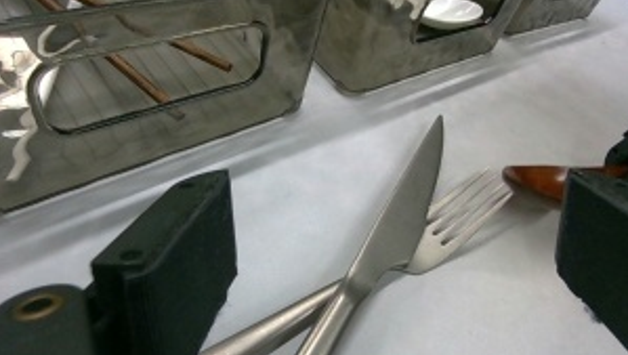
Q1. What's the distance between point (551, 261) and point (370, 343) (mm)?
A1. Roughly 105 mm in a straight line.

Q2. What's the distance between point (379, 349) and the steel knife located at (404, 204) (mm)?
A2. Roughly 63 mm in a straight line.

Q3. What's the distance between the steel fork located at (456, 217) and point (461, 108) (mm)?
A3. Roughly 91 mm in a straight line.

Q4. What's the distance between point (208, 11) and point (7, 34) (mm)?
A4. Roughly 58 mm in a straight line.

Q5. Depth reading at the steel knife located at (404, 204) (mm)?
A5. Depth: 202 mm.

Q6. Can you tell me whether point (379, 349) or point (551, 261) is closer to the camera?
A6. Point (379, 349), by the look of it.

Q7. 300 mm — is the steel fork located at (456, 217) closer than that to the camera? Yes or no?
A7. yes

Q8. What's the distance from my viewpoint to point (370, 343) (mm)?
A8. It's 170 mm away.

